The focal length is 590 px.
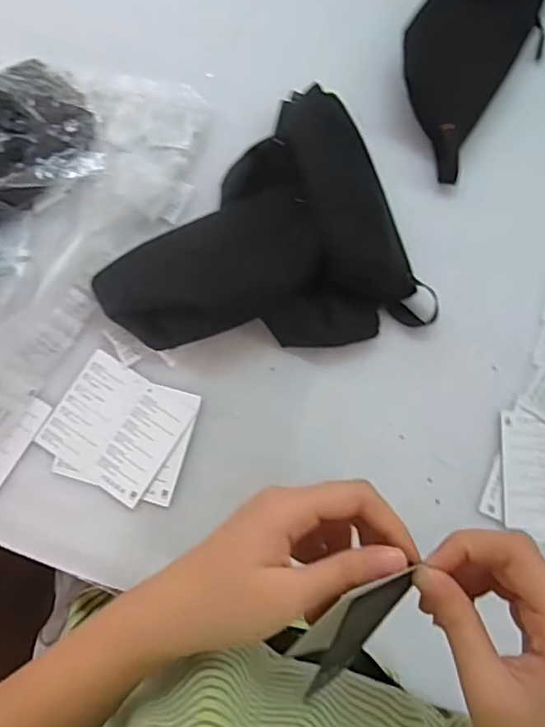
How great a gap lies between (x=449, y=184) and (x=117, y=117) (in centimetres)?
29.7

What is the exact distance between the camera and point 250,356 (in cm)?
49.0

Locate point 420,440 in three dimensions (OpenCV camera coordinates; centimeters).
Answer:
(11.8, 6.1, 48.2)

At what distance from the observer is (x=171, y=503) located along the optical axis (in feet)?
1.536

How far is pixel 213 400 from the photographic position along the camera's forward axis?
483 mm

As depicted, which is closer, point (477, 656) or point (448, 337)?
point (477, 656)

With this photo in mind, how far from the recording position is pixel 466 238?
20.04 inches

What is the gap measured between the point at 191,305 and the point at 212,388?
7.1 cm

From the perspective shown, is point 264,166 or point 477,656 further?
point 264,166

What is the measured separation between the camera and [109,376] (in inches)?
19.21

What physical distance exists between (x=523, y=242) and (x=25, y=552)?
480 mm

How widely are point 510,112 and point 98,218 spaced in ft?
1.235

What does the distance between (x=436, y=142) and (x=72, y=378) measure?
0.375 m

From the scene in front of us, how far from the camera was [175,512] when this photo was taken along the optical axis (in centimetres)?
46.7

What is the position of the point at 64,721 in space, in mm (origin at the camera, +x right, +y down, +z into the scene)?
(-99, 169, 285)

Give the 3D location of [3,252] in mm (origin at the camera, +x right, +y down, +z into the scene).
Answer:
(-226, -93, 485)

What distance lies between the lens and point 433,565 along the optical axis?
28.3 centimetres

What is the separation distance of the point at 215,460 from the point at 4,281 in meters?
0.225

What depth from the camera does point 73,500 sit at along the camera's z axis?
46.9 centimetres

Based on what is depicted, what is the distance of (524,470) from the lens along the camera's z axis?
0.480 meters

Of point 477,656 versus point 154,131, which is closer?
point 477,656
